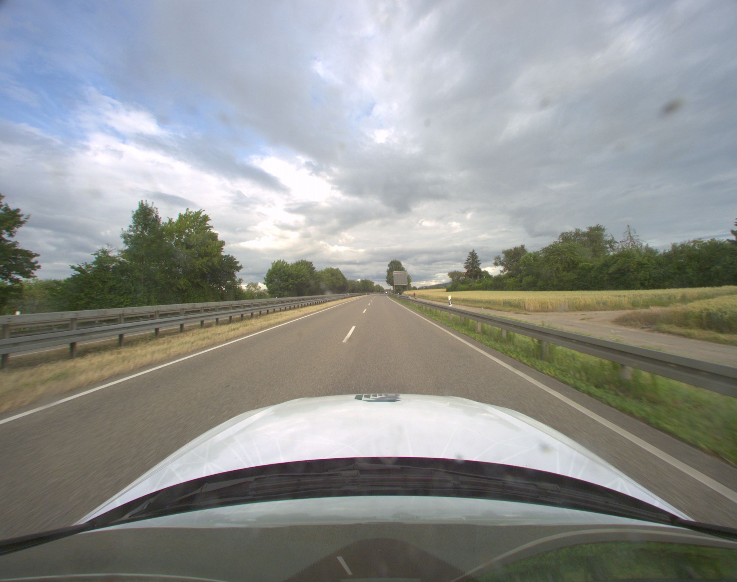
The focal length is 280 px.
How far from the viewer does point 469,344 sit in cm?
752

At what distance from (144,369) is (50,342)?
3.33 metres

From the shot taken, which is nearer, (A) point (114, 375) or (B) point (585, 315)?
(A) point (114, 375)

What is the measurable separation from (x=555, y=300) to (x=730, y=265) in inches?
886

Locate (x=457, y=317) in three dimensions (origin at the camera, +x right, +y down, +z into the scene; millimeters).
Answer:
(4220, 1391, 13794)

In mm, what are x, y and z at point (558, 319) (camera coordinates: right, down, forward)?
(11917, 1904, 17795)

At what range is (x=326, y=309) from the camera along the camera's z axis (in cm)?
2389

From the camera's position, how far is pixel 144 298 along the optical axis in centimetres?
2366

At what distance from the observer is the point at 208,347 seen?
25.3 ft

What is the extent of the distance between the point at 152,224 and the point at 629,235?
96.2 m

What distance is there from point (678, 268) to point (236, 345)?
49.1 metres

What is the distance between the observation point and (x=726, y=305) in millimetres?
11175

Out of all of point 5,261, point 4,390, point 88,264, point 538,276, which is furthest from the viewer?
point 538,276

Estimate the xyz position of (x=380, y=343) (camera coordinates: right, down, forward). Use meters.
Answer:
(0.20, 1.54, 7.86)

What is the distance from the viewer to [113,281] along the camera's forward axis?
2048cm

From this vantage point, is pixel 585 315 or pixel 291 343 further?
pixel 585 315

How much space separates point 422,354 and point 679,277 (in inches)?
1783

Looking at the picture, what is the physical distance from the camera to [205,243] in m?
29.8

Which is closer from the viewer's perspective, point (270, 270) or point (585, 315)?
point (585, 315)

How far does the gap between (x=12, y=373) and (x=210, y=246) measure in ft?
88.2

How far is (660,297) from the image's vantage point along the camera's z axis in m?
21.7

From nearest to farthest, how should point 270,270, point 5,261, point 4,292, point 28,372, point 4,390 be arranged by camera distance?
point 4,390
point 28,372
point 5,261
point 4,292
point 270,270

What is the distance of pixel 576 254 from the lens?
2272 inches
